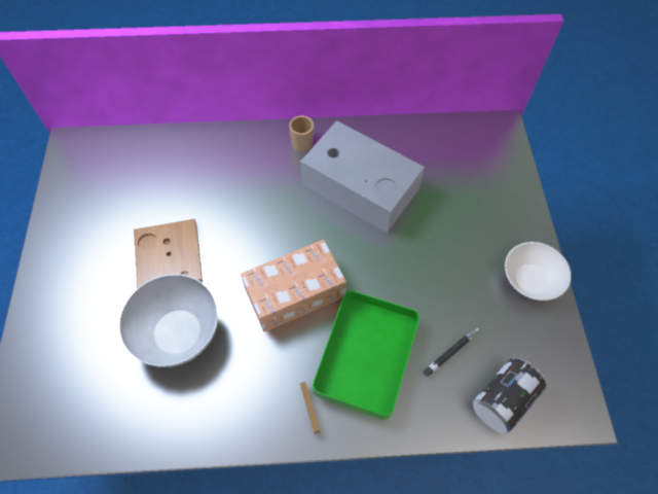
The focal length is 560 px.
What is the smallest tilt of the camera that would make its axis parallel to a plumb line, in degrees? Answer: 29°
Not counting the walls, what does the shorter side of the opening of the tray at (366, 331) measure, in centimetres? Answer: 14.0 centimetres
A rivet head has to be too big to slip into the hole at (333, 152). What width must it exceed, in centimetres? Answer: 2.5 centimetres
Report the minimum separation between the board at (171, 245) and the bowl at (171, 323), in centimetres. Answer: 2.5 centimetres
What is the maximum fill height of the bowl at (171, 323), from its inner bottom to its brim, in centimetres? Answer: 6.7 centimetres
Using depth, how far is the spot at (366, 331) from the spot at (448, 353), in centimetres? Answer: 15.3 centimetres
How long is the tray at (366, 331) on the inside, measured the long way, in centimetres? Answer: 19.7 centimetres
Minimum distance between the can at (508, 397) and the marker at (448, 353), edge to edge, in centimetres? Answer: 7.5 centimetres
